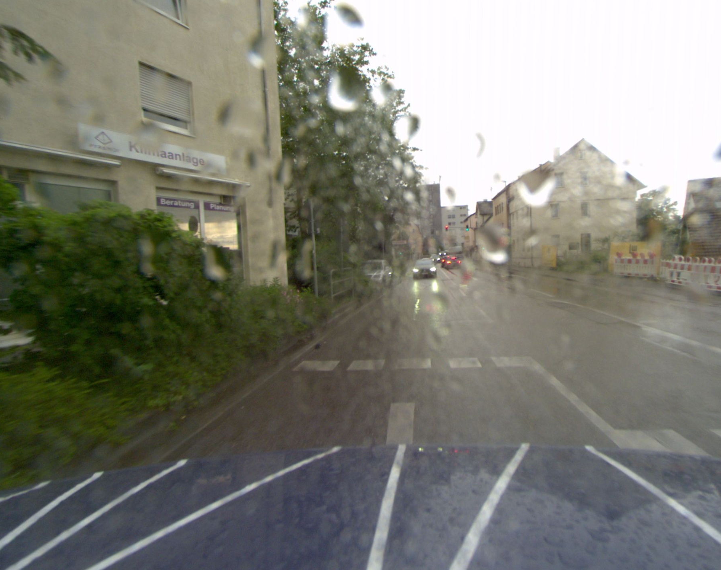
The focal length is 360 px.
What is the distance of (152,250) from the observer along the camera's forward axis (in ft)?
14.0

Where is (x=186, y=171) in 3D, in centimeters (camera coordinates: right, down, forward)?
(-396, -264, 886)

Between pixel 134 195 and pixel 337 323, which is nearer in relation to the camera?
pixel 134 195

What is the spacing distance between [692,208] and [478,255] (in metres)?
36.6

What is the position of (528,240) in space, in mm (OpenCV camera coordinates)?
(16802, -4361, 34131)

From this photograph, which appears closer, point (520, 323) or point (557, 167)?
point (520, 323)

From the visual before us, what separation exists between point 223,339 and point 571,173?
35.3 m

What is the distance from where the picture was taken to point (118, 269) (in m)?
3.99

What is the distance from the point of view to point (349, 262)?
1420 centimetres

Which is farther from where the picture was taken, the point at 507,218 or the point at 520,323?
the point at 507,218

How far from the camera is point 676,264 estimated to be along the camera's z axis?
13.7 metres

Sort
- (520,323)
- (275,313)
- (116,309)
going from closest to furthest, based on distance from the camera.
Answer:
(116,309) < (275,313) < (520,323)

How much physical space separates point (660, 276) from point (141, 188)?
69.8ft

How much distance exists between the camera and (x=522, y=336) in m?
7.35

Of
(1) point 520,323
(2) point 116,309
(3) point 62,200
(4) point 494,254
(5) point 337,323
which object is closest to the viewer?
(2) point 116,309

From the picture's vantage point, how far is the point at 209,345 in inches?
189

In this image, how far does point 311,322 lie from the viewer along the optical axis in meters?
7.40

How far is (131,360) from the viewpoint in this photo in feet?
12.1

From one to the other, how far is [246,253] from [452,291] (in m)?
10.4

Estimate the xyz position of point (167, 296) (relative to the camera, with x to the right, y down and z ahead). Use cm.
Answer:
(-192, 10, 401)

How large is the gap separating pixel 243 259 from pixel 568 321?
8859 millimetres

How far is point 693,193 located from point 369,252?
36857mm

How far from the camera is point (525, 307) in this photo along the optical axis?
1132 centimetres
